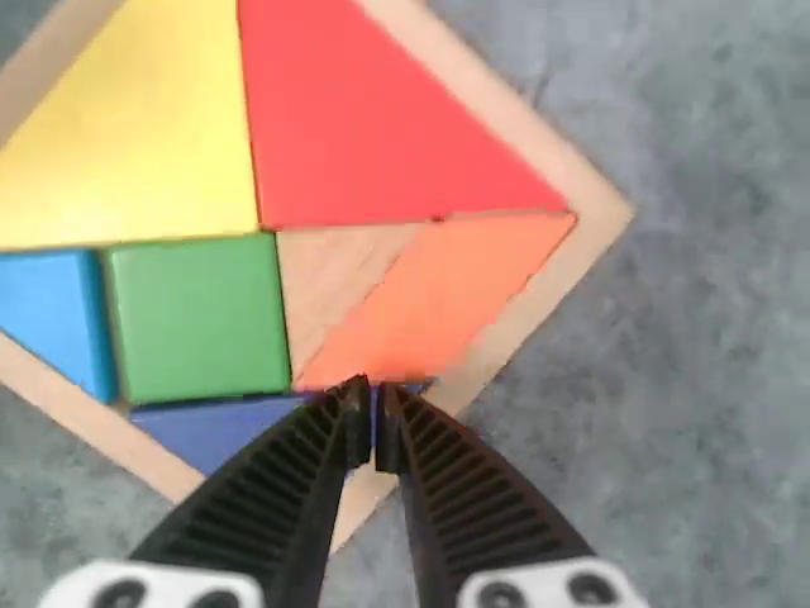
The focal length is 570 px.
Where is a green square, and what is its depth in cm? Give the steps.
Position in the image: (198, 309)
Edges: (114, 326), (283, 311)
Size in pixels = √((283 - 114)² + (326 - 311)²) = 170 px
True size ≈ 3.6 cm
Distance = focal length · true size / size in pixels = 570 · 3.6 / 170 = 12.1 cm
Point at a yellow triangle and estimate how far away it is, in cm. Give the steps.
Position in the image: (133, 151)
Edges: (18, 129), (244, 112)
Size in pixels = √((244 - 18)² + (129 - 112)²) = 227 px
True size ≈ 4.5 cm
Distance = focal length · true size / size in pixels = 570 · 4.5 / 227 = 11.3 cm
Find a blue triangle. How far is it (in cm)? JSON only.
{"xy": [52, 290], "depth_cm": 12.1}
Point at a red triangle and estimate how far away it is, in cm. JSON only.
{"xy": [363, 139], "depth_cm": 12.1}
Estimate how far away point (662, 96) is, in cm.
13.8
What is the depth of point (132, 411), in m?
0.128
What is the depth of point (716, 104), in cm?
14.0
